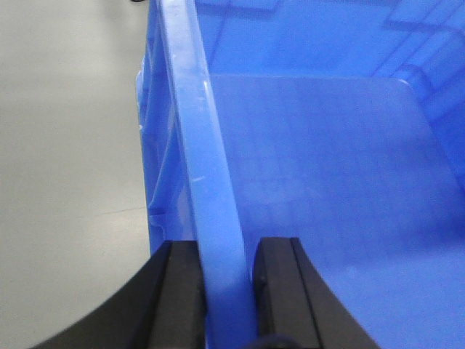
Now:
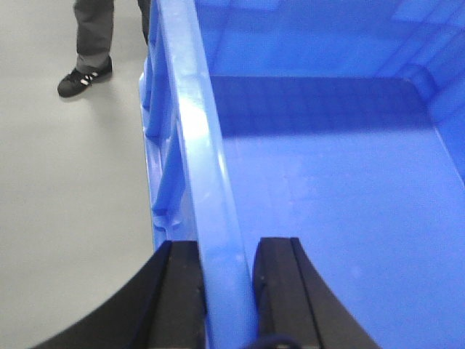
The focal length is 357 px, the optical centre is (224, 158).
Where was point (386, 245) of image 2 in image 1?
[384, 245]
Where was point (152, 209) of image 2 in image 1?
[150, 209]
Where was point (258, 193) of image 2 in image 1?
[256, 192]
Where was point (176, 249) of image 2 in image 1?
on the gripper
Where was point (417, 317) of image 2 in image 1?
[415, 317]
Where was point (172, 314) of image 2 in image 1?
on the gripper
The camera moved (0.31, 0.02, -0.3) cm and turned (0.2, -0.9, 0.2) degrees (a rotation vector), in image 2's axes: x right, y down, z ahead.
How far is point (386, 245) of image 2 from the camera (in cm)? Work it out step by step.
Match in image 1: (384, 245)
Lens distortion: small
Corrected for the turn = (384, 245) rotated by (-0.2, 0.9, -0.2) degrees = (391, 246)
Parallax in x = 391 - 386 = 5 px, too small to triangulate
Depth ≈ 32.1 cm
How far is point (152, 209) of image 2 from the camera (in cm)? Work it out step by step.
Match in image 1: (150, 209)
Lens distortion: small
Corrected for the turn = (150, 209) rotated by (-0.2, 0.9, -0.2) degrees = (156, 210)
Parallax in x = 156 - 152 = 4 px, too small to triangulate
Depth ≈ 28.8 cm
